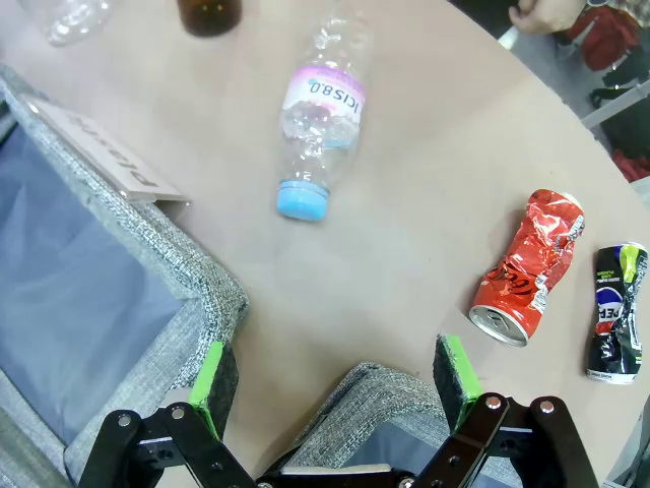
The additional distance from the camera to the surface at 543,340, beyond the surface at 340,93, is 2.3 inches.
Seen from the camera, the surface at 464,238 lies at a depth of 11.0 inches.
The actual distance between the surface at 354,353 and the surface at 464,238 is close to 4.9 inches.
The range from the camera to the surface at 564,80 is 51.7 inches.
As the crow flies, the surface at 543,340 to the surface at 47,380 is 16.2 inches.
